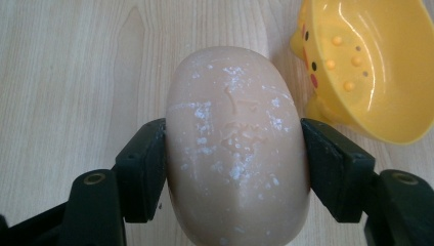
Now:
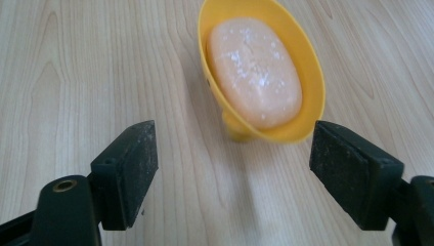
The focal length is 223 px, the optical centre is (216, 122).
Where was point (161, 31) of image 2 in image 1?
out of view
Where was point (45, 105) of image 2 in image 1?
[130, 51]
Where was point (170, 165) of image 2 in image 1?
hidden
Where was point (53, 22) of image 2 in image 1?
out of view
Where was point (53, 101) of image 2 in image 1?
[137, 49]
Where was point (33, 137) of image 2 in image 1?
[118, 82]
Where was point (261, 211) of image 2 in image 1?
hidden
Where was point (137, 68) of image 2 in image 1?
[221, 27]
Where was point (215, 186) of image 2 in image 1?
hidden
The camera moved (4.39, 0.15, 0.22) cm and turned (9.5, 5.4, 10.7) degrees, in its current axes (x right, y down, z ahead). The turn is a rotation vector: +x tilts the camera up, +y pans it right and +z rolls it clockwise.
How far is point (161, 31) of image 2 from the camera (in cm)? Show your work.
Same point in image 1: out of view, so can't triangulate
Depth by eye ~ 21.4 cm
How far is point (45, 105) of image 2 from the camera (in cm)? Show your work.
Same point in image 1: (130, 51)
Lens distortion: small
Corrected for the turn = (130, 51) rotated by (-9.5, -5.4, -10.7) degrees = (100, 107)
Disparity in x = 100 - 45 = 55 px
Pixels from centre = 100 - 216 = -116 px
Depth = (focal length * move right - pixels from centre * move ahead) / disparity = (223 * 4.39 - (-116) * 0.22) / 55 = (978.97 - (-25.52)) / 55 = 1004.49 / 55 = 18.3 cm
